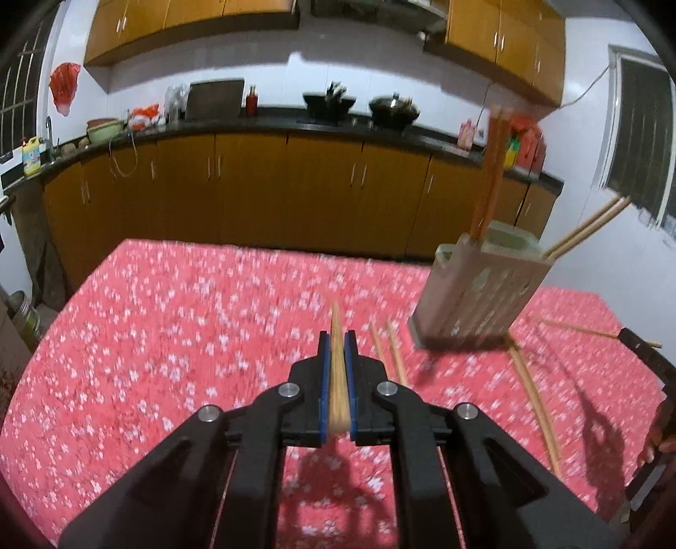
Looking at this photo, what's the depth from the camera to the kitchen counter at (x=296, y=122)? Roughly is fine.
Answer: 1.20 meters
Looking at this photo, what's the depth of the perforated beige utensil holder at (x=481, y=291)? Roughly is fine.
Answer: 0.23 meters
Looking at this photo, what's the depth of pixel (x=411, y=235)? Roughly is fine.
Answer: 1.49 meters
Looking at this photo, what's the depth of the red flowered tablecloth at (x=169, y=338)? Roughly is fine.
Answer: 0.23 meters
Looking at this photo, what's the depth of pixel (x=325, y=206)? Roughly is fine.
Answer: 1.35 meters
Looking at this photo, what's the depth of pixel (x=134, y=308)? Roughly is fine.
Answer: 0.25 meters
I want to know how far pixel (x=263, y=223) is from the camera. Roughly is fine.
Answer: 1.37 meters
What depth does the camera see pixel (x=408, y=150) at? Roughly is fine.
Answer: 1.19 meters
